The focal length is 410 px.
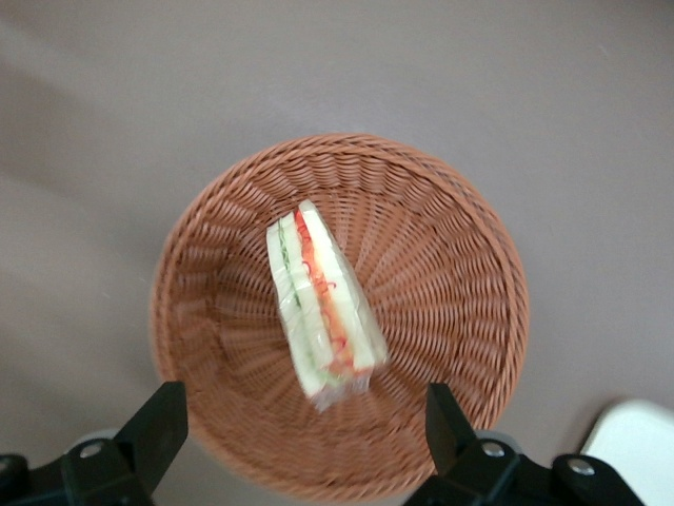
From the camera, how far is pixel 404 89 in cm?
34.9

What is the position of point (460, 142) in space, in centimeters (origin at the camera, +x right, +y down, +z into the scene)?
(10.5, -10.1, 35.5)

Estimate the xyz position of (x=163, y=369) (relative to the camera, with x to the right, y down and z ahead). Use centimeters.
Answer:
(-13.8, 8.7, 32.0)

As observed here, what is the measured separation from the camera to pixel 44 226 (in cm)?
35.8

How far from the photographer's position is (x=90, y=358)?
0.372 meters

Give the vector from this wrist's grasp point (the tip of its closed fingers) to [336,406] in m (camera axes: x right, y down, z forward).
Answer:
(0.009, 0.081, 0.205)

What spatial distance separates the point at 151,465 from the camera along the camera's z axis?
120 millimetres

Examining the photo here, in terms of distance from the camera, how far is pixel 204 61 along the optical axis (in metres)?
0.345

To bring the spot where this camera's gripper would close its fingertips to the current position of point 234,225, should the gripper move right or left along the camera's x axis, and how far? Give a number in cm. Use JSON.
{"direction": "left", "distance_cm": 7.5}

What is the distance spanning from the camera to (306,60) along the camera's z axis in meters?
0.346

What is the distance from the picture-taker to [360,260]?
346 millimetres

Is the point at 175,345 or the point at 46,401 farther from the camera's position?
the point at 46,401

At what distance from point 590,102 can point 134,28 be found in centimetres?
39.5

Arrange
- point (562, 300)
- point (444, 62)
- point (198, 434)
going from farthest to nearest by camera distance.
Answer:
point (562, 300), point (444, 62), point (198, 434)

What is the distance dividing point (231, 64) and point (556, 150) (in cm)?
29.1

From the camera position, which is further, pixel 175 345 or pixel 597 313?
pixel 597 313

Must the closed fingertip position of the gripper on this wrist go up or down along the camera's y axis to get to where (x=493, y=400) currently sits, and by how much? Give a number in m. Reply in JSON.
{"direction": "down", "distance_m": 0.059}

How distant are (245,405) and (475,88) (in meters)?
0.339

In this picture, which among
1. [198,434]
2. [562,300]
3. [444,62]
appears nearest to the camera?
[198,434]

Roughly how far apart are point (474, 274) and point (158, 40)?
1.084 feet

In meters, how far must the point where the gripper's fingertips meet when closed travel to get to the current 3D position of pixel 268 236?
0.181

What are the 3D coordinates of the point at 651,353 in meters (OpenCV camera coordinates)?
(0.291, 0.089, 0.379)

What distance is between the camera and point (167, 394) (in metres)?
0.134

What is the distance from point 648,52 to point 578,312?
23.1 cm

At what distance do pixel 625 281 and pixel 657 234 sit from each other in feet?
0.166

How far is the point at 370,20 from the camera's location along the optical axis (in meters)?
0.343
